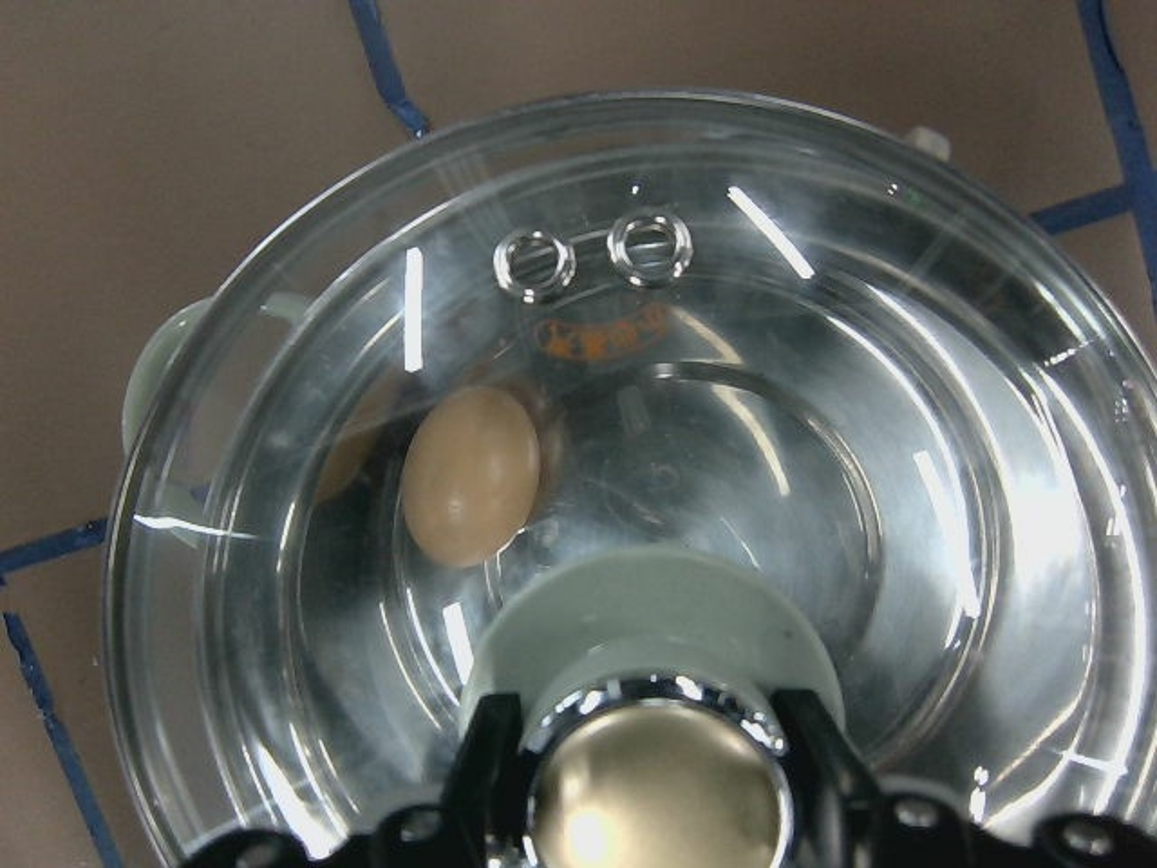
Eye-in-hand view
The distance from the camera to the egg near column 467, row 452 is 22.4cm.
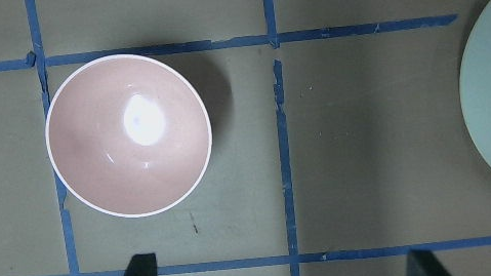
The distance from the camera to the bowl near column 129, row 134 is 48.8cm.
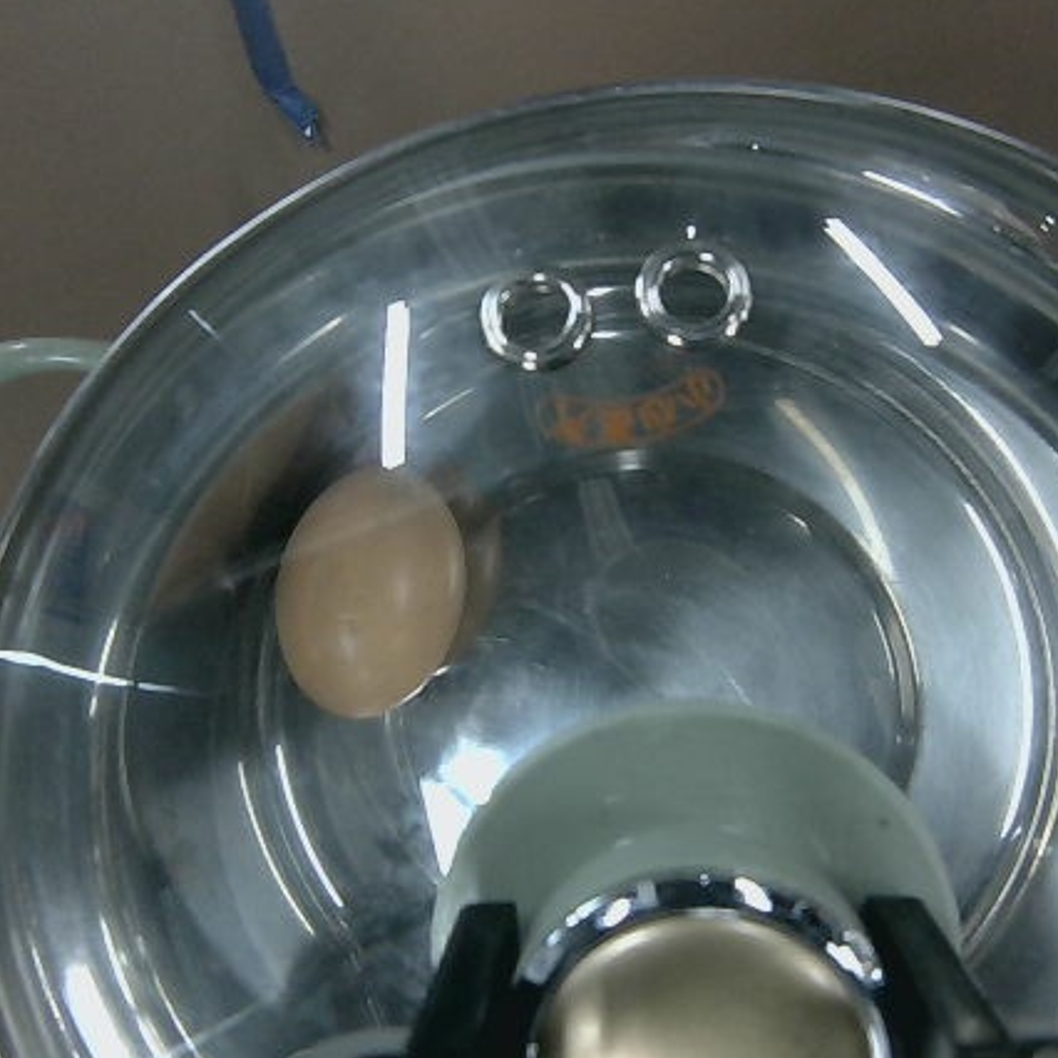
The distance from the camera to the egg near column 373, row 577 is 22.3cm.
